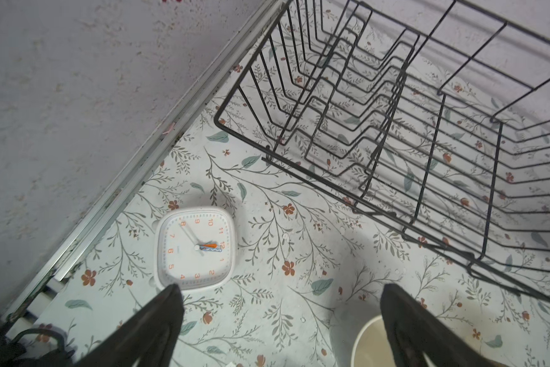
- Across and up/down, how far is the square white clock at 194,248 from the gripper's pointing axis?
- Left: 4.2 inches, then down: 3.7 inches.
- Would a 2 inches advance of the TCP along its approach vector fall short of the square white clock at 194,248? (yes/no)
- Yes.
